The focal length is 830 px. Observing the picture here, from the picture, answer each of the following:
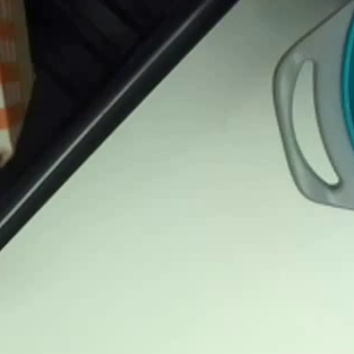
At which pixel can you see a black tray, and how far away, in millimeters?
(117, 85), 312 millimeters

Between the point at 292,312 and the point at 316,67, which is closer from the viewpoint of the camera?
the point at 316,67

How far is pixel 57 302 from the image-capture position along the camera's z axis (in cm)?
36.7

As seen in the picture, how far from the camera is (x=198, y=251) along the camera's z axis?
0.354 meters

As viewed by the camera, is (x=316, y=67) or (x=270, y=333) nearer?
(x=316, y=67)

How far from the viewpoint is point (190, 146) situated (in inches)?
13.49

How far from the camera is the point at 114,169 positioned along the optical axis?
1.143ft

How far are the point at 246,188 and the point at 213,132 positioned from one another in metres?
0.026

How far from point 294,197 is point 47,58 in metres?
0.111

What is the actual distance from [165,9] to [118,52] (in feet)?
0.078

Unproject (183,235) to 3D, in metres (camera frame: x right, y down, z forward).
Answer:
(0.002, 0.024, 0.353)

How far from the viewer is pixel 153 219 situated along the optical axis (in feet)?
1.157

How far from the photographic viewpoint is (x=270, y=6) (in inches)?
12.86

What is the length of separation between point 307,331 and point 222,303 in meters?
0.035

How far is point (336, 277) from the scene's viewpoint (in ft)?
1.154

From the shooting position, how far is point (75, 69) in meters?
0.337

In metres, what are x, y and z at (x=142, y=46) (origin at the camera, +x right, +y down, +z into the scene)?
(-0.013, -0.047, 0.310)
